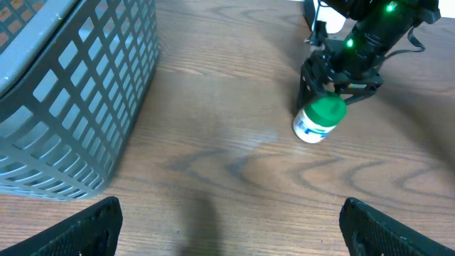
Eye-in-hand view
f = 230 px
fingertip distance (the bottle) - 12 inches.
